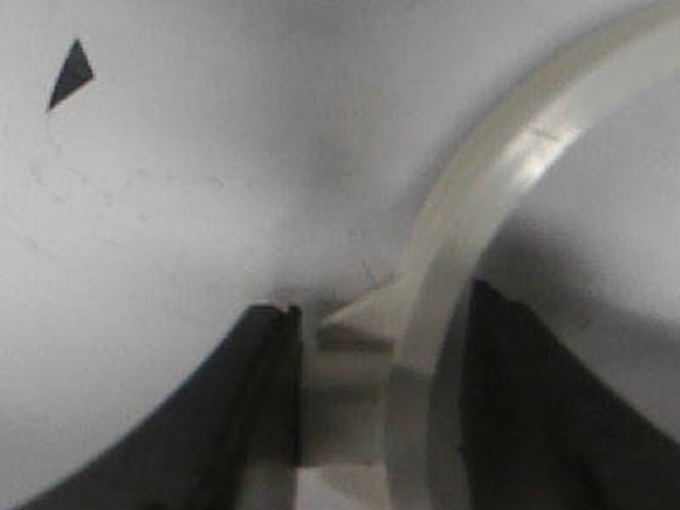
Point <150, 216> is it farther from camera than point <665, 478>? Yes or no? yes
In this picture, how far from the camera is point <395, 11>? 12.0 centimeters or so.
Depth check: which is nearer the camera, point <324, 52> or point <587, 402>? Pretty sure it's point <587, 402>.
